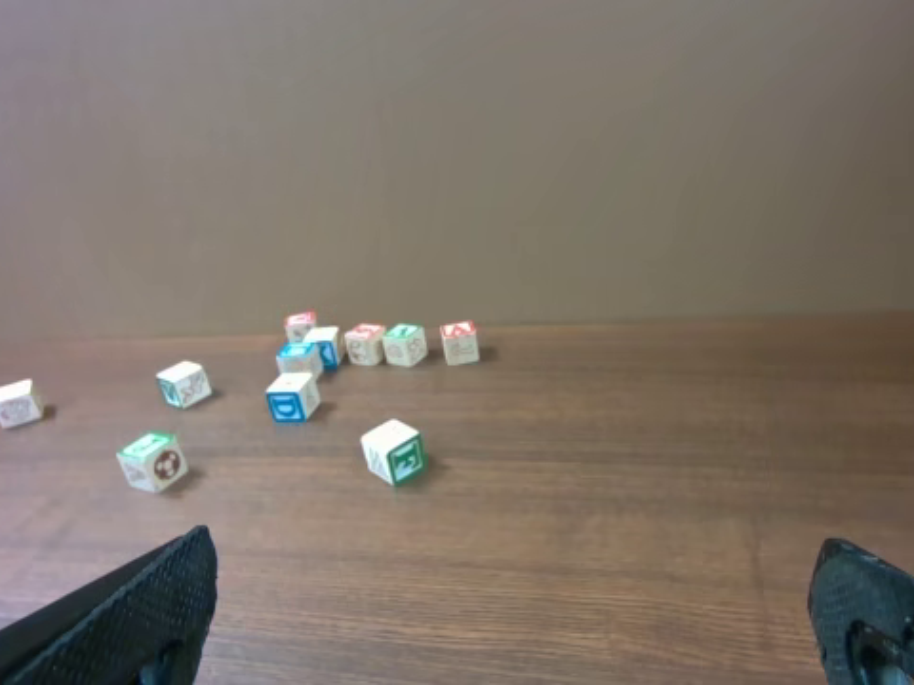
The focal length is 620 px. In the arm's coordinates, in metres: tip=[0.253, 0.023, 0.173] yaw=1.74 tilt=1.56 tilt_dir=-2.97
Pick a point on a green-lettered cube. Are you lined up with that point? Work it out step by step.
Green-lettered cube: pixel (395, 453)
Spot straight below the gripper: below the image
Gap right in the image ≈ -0.098 m
Gap up in the image ≈ 0.270 m
Image right, in the arm's axes = (cos(yaw), sin(yaw)) = (cos(1.74), sin(1.74)) = (-0.168, 0.986)
Image up, in the arm's axes = (-sin(yaw), cos(yaw)) = (-0.986, -0.168)
Move = gap right · image right + gap up · image up = -0.098 · (-0.168, 0.986) + 0.270 · (-0.986, -0.168) = (-0.250, -0.142) m
Target = tip + move = (0.253, 0.023) + (-0.250, -0.142) = (0.003, -0.119) m
Length of the move = √((-0.250)² + (-0.142)²) = 0.288 m
Lined up (within 0.02 m)? 0.288 ≥ 0.02, so no
